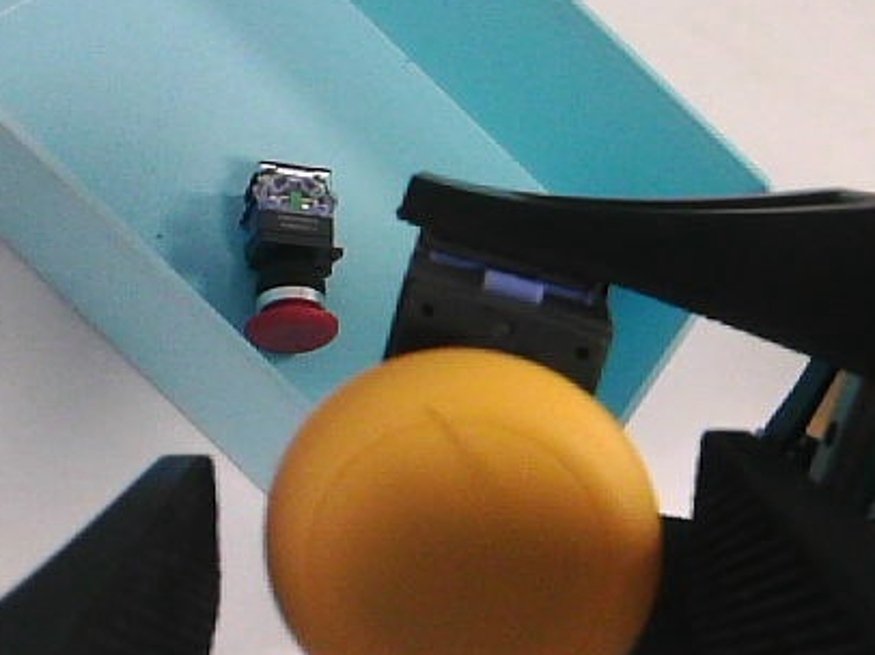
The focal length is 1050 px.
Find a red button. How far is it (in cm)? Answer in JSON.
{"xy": [292, 326], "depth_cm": 43.1}
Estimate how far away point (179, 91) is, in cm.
48.7
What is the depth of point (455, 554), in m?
0.095
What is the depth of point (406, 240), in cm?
50.5
